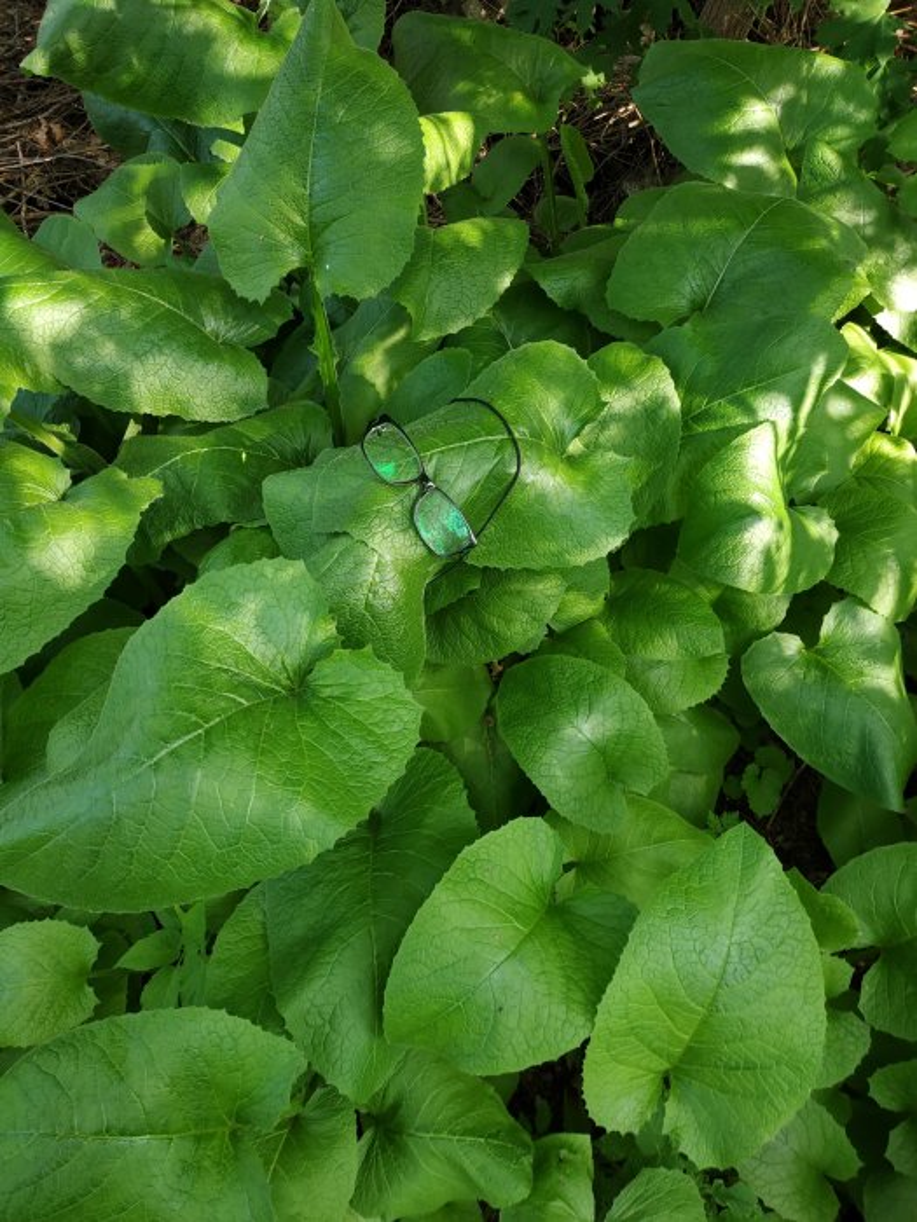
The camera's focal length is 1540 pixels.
> The pair of eyeglasses at (430, 496) is how far from the camera? A rough figure will do.
1.3 m
> Need the farther of the large green leaf at (362, 922) and point (694, 667) from the camera.
point (694, 667)
> Am I right that the small leaf at (713, 1009) is closer to the camera than the plant stem at (327, 363), or not?
yes
